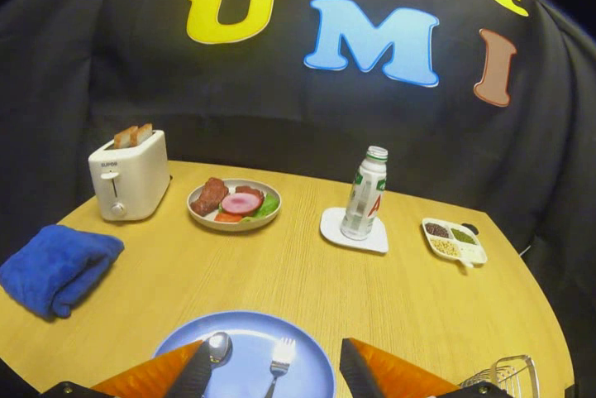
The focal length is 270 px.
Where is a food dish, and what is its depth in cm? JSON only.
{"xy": [225, 205], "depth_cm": 55.4}
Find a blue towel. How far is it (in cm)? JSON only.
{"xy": [52, 271], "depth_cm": 27.1}
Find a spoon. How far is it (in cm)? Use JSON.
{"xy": [221, 346], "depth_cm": 27.8}
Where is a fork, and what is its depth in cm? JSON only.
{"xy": [283, 354], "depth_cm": 28.8}
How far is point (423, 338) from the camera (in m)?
0.326
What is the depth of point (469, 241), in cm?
52.2
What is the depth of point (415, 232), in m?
0.558
